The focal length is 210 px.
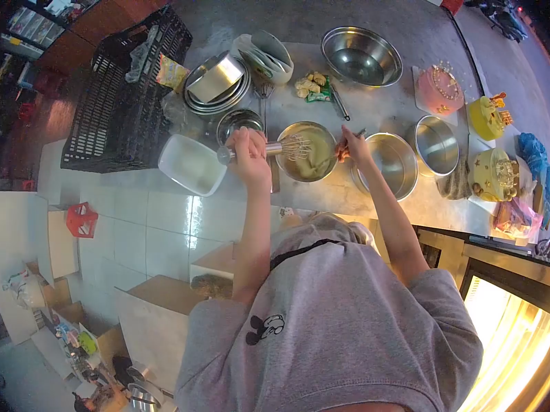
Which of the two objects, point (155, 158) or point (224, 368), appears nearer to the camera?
point (224, 368)

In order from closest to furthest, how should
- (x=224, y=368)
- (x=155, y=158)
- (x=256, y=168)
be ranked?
(x=224, y=368) < (x=256, y=168) < (x=155, y=158)

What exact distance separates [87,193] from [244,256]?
2.037 metres

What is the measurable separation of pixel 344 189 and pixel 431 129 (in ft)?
1.342

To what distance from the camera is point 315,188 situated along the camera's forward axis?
1.969ft

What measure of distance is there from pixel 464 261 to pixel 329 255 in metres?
0.788

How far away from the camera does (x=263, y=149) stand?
11.96 inches

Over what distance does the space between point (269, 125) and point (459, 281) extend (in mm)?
1017

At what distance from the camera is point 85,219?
1.474m

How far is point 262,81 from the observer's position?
59.7 centimetres

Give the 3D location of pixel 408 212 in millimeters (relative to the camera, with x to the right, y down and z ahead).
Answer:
(419, 18, 567)

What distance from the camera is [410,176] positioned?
1.720 feet

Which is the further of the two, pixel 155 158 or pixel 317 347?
pixel 155 158

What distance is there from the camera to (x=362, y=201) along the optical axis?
0.578m

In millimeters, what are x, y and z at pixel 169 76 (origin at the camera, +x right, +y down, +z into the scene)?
(-336, -424, 529)

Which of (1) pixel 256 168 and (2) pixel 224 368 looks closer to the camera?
(2) pixel 224 368

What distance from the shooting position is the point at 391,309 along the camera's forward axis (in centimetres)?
19.9

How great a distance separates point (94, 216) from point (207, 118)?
1.743m

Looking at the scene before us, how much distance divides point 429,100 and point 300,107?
1.570 feet

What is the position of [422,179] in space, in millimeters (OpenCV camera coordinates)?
(481, -90, 562)

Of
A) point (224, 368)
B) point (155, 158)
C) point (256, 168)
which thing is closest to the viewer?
point (224, 368)

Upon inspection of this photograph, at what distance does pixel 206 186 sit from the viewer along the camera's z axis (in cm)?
63.5

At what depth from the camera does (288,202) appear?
1.981 feet
